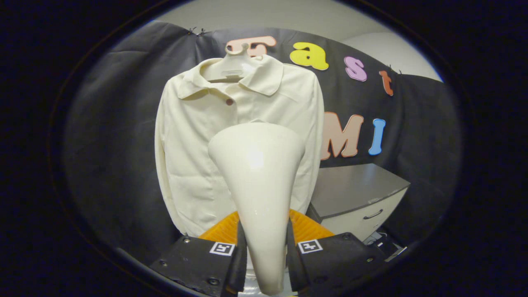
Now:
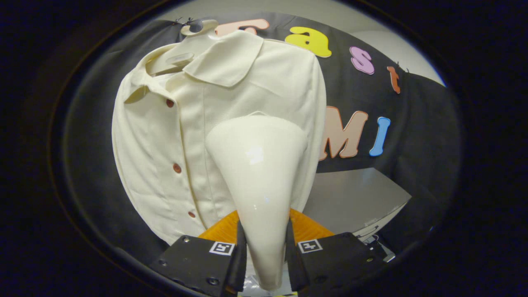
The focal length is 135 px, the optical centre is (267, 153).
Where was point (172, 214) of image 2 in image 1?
[211, 193]
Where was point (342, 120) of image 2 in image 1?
[341, 123]
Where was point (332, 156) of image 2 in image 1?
[335, 155]
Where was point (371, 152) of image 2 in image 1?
[370, 151]
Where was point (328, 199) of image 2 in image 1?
[335, 184]
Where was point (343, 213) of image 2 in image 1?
[349, 193]
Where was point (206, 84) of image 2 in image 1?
[254, 92]
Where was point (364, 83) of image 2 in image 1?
[358, 90]
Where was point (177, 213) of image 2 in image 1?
[217, 191]
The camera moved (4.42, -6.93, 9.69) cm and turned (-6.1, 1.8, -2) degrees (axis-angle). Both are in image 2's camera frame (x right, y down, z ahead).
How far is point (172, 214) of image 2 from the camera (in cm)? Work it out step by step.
Match in image 1: (211, 193)
Lens distortion: too large to triangulate
Depth by eye ≈ 18.3 cm
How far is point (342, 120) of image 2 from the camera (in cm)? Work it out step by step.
Match in image 1: (341, 123)
Lens distortion: too large to triangulate
Depth by eye ≈ 57.3 cm
